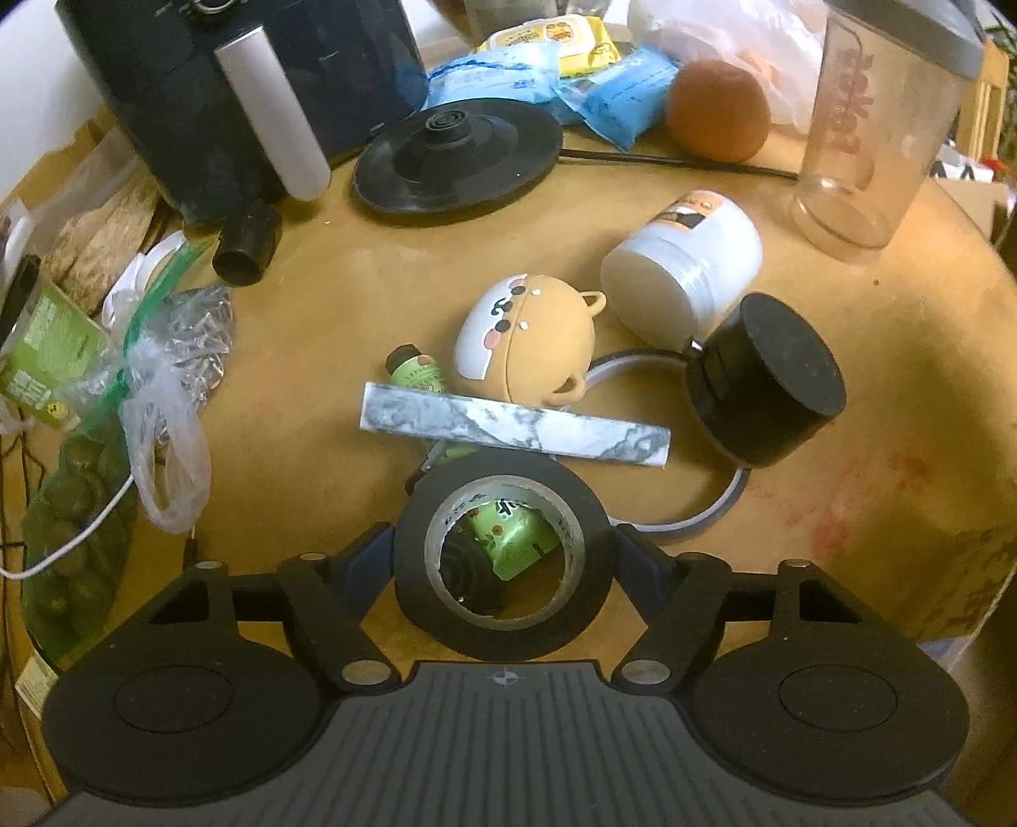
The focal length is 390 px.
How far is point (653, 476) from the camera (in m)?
0.15
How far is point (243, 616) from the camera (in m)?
0.07
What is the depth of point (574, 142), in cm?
20.6
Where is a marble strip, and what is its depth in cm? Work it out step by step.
Position in the image: (509, 433)
Edges: (512, 448), (518, 405)
Apparent size = sqrt((518 - 512)^2 + (448 - 405)^2) = 43 px
Real size: about 1.5 cm
Depth = focal length * real size / apparent size = 390 * 1.5 / 43 = 13.6 cm
